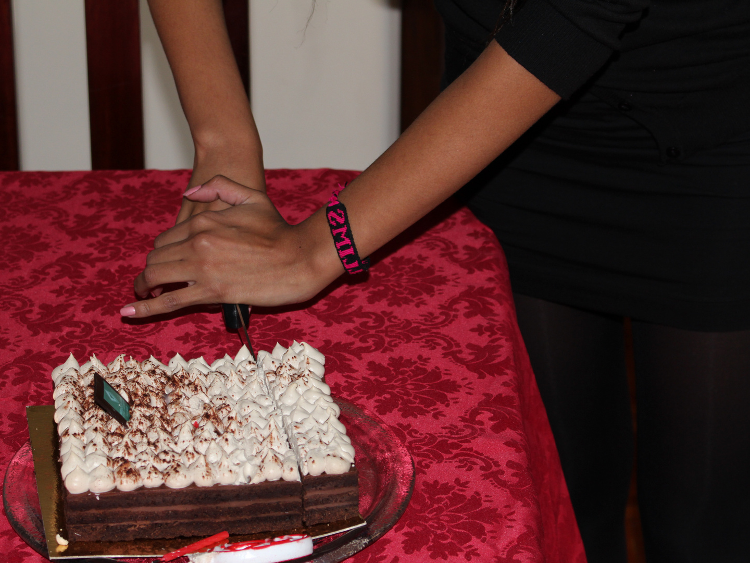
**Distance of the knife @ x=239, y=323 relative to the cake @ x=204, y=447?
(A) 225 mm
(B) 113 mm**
A

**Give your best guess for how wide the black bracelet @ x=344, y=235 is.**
15 mm

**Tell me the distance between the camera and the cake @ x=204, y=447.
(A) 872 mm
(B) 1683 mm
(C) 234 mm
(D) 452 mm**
A

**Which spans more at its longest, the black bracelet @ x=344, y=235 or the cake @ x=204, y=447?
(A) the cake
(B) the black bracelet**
A

